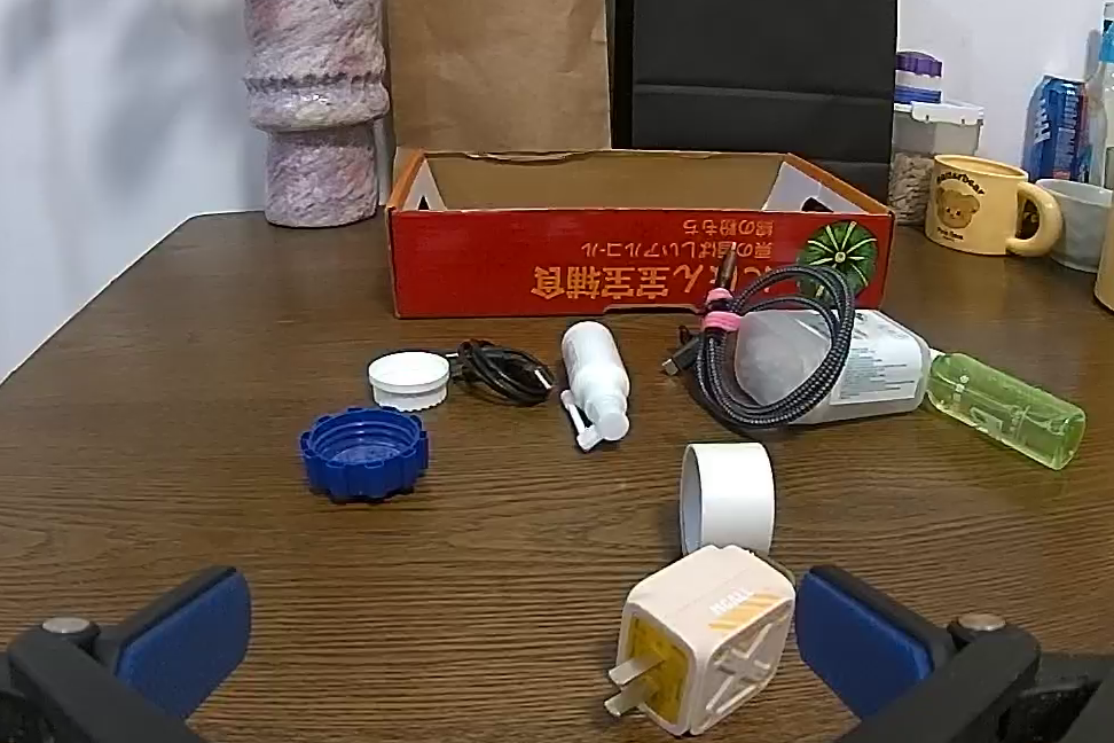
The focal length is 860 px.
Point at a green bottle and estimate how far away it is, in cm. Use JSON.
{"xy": [1010, 411], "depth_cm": 37.2}
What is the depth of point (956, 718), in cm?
7.2
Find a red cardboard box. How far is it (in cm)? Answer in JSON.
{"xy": [589, 229], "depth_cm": 52.4}
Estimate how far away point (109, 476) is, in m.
0.367
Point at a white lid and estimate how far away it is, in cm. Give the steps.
Position in the image: (405, 380)
Endpoints: (369, 381), (448, 381)
Size in pixels = 448 - 369 = 79 px
Physical size ~ 4.0 cm
Depth = focal length * physical size / size in pixels = 860 * 4.0 / 79 = 43.5 cm
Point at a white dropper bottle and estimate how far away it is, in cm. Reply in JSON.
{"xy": [596, 390], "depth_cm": 40.0}
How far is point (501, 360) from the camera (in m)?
0.446
